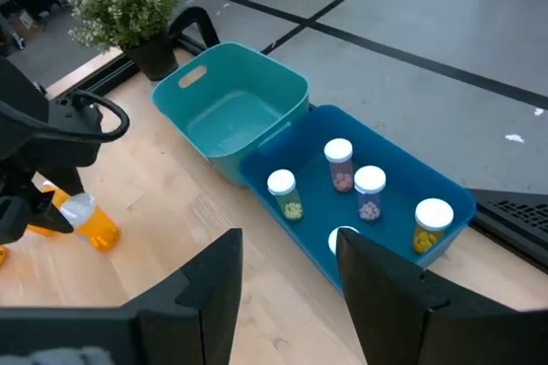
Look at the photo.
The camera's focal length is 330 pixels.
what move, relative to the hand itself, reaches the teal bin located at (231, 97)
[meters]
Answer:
Left: 0.050 metres / up: 0.003 metres / forward: 0.430 metres
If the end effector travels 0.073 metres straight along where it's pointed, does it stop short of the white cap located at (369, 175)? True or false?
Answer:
True
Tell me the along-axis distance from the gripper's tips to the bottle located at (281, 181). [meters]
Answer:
About 0.197 metres
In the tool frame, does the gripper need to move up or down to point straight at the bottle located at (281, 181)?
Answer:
Down
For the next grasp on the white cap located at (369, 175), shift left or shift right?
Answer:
Right
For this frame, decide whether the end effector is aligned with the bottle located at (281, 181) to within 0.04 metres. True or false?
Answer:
False
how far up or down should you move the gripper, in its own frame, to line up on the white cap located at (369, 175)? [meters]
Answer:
Down: 0.037 metres
